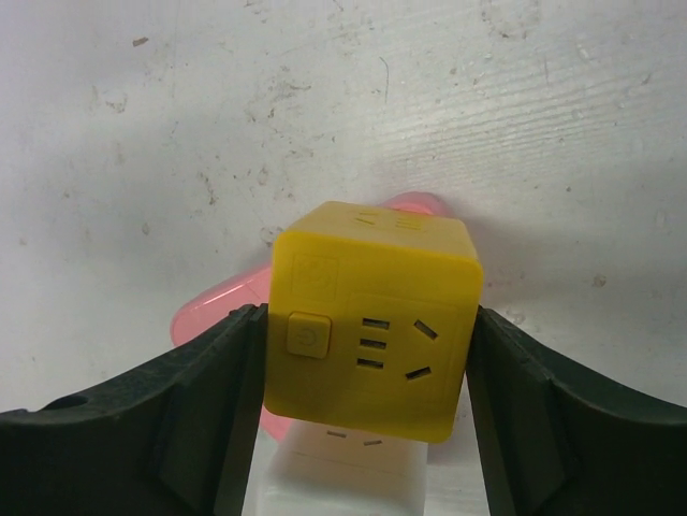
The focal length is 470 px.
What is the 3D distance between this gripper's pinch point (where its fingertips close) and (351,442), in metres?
0.06

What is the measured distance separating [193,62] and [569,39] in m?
0.19

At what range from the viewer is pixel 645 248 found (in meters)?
0.17

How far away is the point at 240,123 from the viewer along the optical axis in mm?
251

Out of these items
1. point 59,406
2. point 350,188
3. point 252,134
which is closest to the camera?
point 59,406

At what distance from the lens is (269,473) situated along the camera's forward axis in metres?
0.16

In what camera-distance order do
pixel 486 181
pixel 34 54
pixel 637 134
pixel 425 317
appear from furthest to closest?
pixel 34 54
pixel 486 181
pixel 637 134
pixel 425 317

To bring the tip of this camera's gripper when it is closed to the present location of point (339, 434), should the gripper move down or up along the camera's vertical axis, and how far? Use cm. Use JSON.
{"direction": "down", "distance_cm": 4.9}

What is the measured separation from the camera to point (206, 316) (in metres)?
0.22

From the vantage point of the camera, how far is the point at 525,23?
17.7cm

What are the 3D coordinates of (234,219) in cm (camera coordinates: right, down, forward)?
(-6.0, -2.1, 26.6)

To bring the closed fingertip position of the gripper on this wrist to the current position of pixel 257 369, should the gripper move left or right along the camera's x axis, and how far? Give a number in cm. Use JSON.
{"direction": "left", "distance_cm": 3.1}

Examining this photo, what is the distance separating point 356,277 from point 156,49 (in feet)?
0.72

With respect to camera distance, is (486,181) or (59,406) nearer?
(59,406)

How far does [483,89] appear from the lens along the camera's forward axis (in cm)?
18.9

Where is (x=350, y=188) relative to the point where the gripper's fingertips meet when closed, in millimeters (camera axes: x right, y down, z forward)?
(-4, -52, 78)

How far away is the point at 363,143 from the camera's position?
22.0cm

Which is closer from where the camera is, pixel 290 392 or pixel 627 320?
pixel 290 392

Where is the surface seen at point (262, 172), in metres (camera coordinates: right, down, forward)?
(-0.042, -0.045, 0.251)

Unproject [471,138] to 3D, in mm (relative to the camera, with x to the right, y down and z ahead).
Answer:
(55, -51, 195)

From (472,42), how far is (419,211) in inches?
2.88

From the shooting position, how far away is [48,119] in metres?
0.33

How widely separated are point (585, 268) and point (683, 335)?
0.04 meters

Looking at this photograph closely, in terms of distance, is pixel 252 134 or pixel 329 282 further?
pixel 252 134

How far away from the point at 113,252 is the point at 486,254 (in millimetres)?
248

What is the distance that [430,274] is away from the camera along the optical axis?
124 mm

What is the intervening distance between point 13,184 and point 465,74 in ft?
1.12
